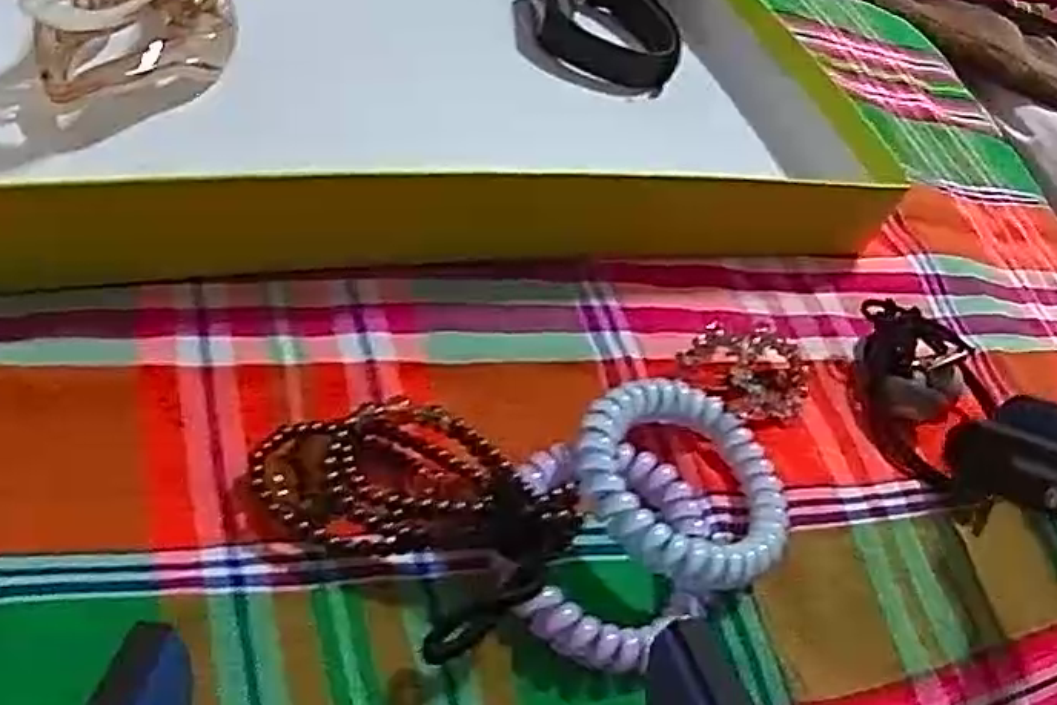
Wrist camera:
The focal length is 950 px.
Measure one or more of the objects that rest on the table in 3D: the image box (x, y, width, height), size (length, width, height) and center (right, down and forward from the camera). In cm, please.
- brown beaded hair tie: [249, 398, 330, 264]; [6.0, 4.2, 1.9]; [-2.0, 2.4, 18.3] cm

